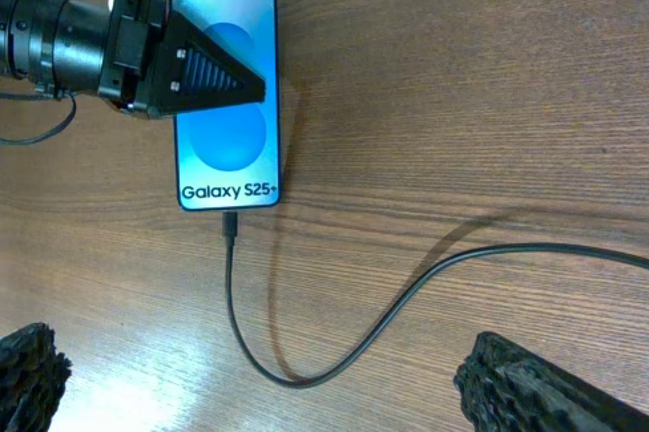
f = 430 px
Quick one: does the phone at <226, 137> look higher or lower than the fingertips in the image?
Higher
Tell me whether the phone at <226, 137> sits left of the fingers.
Yes
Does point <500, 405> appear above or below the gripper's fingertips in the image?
Below
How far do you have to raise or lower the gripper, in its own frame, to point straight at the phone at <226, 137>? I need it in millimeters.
Down: 21 mm
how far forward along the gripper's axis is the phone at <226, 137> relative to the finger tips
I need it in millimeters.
221 mm
